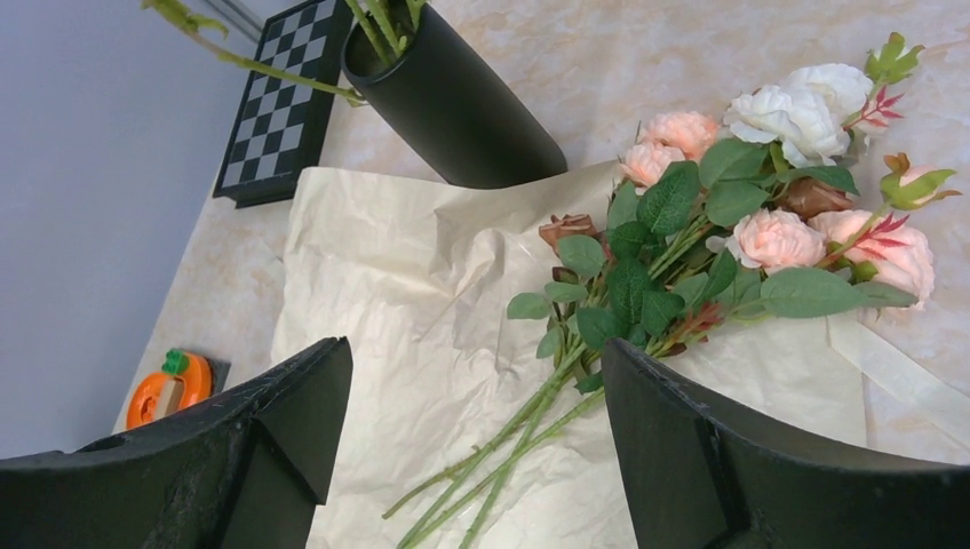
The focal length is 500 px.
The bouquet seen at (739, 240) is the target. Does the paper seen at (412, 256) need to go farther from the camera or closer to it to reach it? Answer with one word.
closer

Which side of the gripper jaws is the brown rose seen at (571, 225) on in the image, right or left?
right

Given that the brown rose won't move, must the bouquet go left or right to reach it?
left

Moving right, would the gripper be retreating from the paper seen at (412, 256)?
yes

